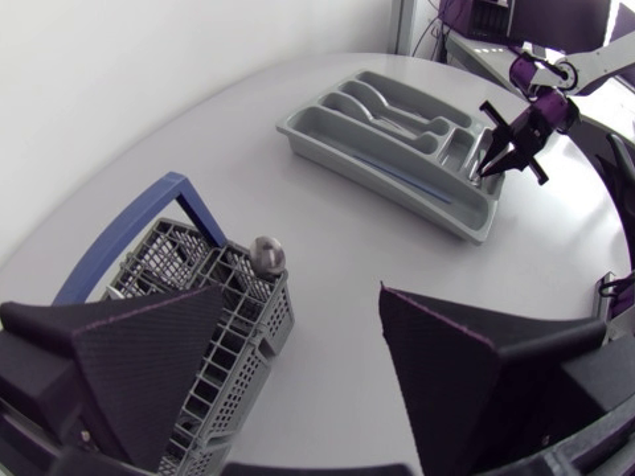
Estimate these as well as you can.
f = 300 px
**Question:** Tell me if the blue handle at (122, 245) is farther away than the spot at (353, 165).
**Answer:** Nope

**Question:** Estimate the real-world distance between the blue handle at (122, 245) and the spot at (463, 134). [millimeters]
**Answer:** 536 mm

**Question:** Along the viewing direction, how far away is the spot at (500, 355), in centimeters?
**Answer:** 4.1 cm

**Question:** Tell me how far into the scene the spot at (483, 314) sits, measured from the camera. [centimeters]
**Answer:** 6.4 cm

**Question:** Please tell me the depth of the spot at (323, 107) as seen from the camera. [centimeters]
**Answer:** 47.7 cm

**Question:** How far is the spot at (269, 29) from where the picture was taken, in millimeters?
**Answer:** 645 mm

